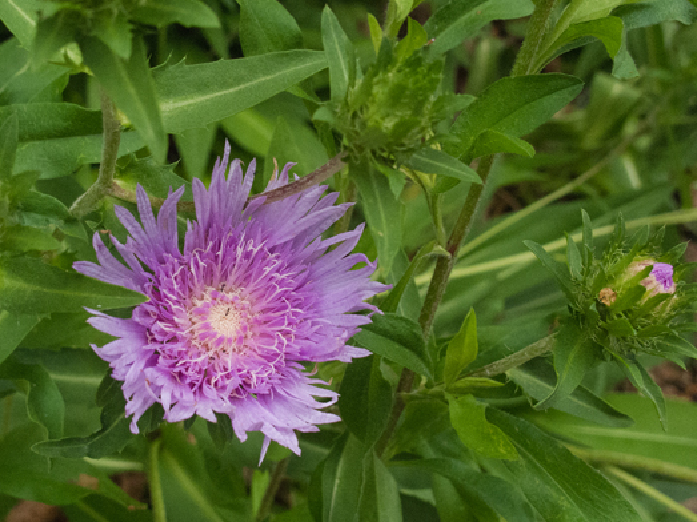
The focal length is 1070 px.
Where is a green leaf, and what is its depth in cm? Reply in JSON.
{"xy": [228, 85], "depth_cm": 24.6}
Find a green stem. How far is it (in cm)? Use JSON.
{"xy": [105, 160], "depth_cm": 23.6}
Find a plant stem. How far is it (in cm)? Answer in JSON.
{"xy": [436, 292], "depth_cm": 28.0}
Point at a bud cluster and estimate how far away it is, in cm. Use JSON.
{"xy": [633, 294], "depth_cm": 24.4}
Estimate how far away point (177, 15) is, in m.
0.202
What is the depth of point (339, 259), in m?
0.252
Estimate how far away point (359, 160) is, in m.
0.227
